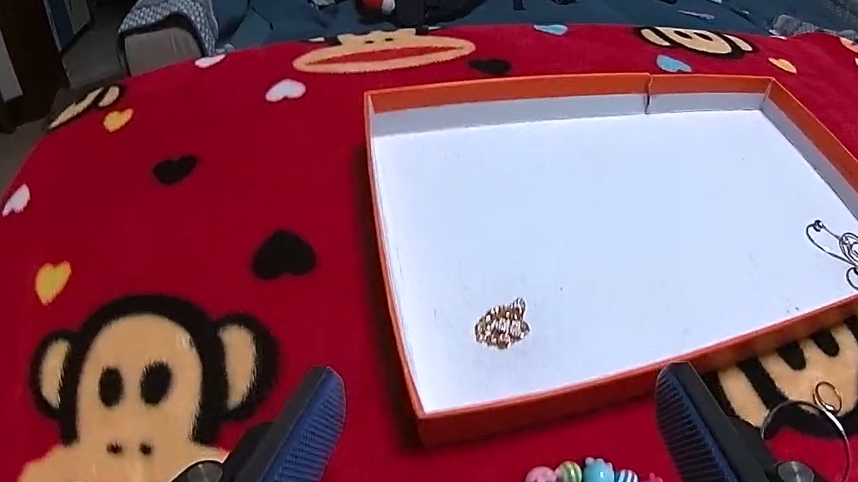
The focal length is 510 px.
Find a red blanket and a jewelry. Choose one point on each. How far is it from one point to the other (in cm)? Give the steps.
Red blanket: at (190, 221), depth ≈ 24.2 cm
Jewelry: at (504, 325), depth ≈ 20.7 cm
Offset in the image plane ≈ 17.6 cm
Depth offset = 24.2 − 20.7 = 3.5 cm
Straight-line distance = √(offset in the image plane² + depth offset²) = √(17.6² + 3.5²) = 17.9 cm
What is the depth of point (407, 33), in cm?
40.8
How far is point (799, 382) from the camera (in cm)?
19.6
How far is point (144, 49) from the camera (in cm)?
88.1
